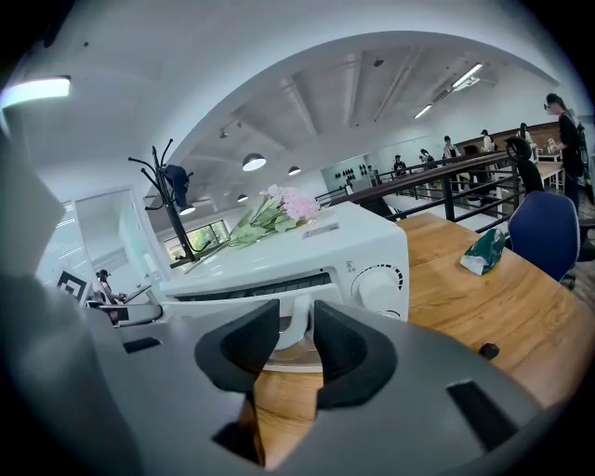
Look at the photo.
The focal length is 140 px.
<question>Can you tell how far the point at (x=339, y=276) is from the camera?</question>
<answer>12 centimeters.</answer>
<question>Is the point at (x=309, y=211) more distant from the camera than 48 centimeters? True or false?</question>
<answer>False.</answer>
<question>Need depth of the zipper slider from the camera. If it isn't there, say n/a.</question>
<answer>n/a</answer>
